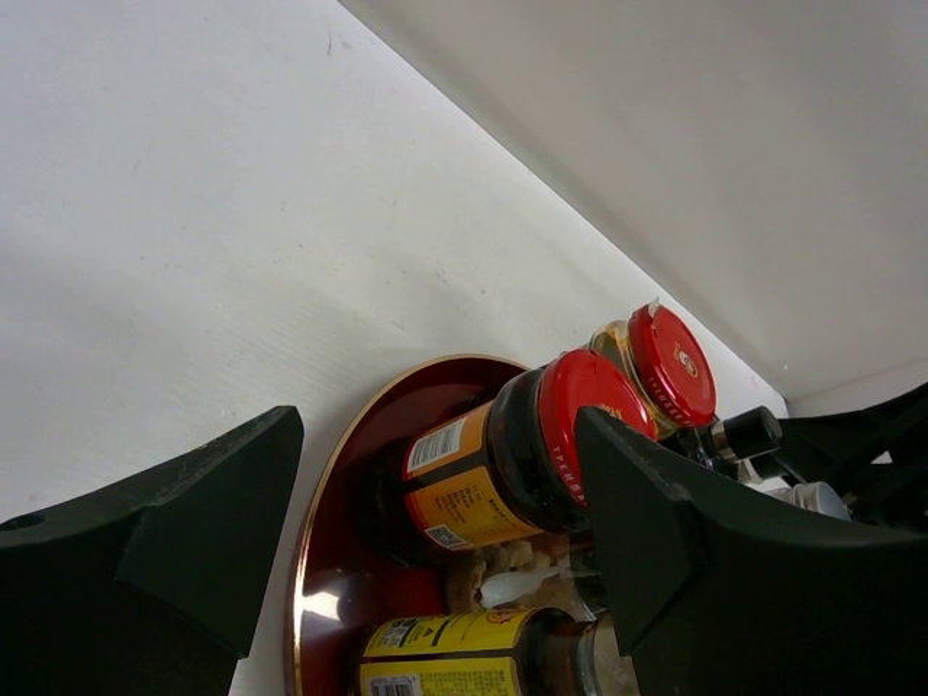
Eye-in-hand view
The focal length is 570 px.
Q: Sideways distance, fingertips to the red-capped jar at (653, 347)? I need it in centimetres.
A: 9.8 centimeters to the right
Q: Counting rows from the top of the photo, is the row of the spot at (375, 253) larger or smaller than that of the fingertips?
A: smaller
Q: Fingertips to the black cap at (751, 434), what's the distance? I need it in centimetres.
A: about 23.4 centimeters
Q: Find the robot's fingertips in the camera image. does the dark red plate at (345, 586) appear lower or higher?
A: lower
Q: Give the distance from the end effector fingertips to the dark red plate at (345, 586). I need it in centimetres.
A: about 14.3 centimeters
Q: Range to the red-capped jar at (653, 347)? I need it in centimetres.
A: about 26.3 centimeters
